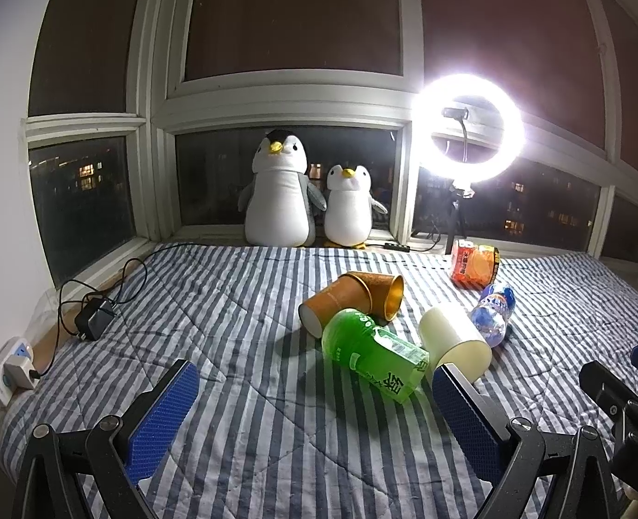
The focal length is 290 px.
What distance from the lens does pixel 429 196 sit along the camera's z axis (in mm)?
753

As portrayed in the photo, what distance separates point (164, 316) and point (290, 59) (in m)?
0.675

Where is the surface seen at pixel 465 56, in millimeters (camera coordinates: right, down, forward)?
(418, -592, 581)

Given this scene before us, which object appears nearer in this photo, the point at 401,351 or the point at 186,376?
the point at 186,376

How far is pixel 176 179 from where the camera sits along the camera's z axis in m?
0.779

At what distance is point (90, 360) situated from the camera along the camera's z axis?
29.4 cm

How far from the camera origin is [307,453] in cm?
22.0

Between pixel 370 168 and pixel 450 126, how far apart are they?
0.832ft

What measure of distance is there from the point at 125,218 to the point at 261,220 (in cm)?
43.1

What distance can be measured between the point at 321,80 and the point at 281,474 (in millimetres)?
767

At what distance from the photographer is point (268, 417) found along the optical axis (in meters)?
0.258

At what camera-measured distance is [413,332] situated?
1.316ft

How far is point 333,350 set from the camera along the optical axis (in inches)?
12.52

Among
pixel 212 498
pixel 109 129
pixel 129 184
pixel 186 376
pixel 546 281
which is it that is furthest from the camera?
pixel 129 184

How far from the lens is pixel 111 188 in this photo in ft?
1.989

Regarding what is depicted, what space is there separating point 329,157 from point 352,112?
0.487 ft

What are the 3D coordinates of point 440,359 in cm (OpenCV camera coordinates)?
(13.5, 10.8, 27.9)

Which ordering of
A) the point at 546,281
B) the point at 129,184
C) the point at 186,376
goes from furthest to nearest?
the point at 129,184 > the point at 546,281 > the point at 186,376

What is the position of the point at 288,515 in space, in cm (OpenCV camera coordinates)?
(-2.5, 20.8, 16.0)

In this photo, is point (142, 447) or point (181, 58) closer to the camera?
point (142, 447)

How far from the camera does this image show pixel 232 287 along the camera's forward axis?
0.510 m

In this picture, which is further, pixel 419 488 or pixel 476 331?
pixel 476 331

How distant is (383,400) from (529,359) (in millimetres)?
252
